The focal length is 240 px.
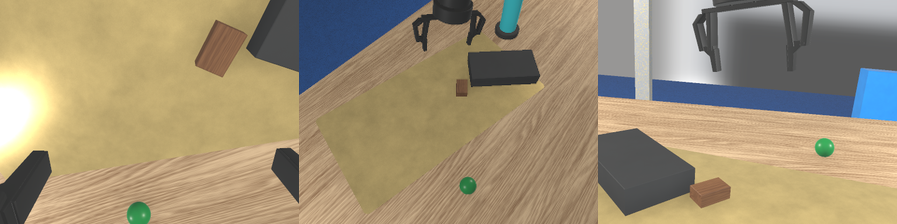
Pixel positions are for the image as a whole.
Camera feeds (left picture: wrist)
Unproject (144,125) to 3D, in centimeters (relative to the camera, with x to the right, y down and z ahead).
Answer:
(-0.7, 2.1, 35.4)

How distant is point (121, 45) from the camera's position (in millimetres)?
301

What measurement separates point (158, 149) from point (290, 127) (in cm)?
18.9

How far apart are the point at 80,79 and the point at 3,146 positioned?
20.4cm

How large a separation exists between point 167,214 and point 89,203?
150 mm

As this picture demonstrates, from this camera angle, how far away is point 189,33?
28.4 centimetres

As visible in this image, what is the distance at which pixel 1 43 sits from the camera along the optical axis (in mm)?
319

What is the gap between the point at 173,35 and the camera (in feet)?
0.943

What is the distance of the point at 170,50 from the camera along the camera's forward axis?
296 mm

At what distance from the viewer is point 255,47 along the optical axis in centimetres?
25.5

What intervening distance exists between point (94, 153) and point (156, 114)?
129 mm

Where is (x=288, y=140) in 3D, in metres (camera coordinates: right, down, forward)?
(0.196, 0.041, 0.337)

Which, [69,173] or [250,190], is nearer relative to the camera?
[250,190]

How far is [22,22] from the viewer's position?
0.990 feet

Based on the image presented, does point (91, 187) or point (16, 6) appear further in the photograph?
point (91, 187)

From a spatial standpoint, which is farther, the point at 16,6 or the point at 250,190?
the point at 250,190

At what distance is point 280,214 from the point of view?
407 millimetres
